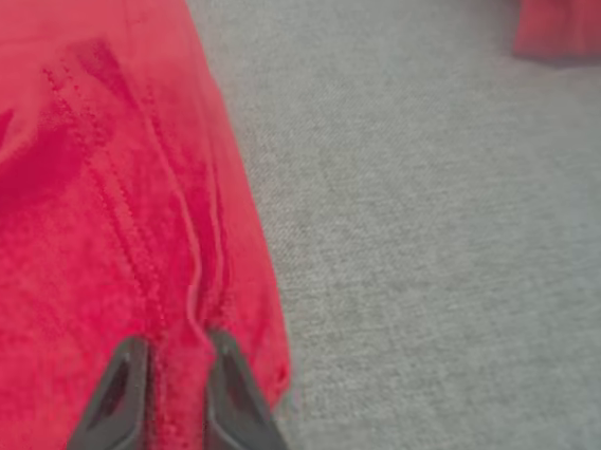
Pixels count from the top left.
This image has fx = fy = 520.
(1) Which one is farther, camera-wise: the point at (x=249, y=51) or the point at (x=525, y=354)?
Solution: The point at (x=249, y=51)
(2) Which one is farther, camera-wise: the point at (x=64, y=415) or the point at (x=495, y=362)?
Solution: The point at (x=495, y=362)
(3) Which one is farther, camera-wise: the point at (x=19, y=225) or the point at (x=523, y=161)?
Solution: The point at (x=523, y=161)
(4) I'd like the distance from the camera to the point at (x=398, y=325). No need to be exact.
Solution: 111 millimetres
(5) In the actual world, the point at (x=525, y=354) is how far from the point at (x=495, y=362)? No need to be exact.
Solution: 6 millimetres
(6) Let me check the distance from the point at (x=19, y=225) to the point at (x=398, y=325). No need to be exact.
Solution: 88 millimetres
